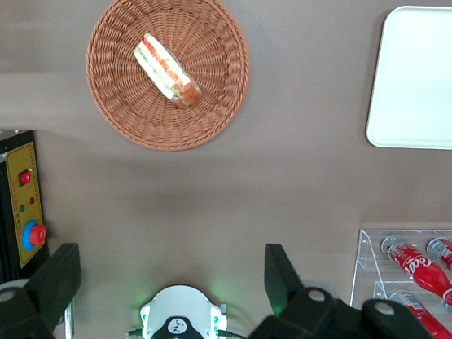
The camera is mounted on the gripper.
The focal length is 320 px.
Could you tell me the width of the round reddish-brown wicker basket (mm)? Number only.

292

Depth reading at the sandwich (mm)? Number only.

515

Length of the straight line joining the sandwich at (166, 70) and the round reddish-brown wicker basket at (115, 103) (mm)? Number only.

146

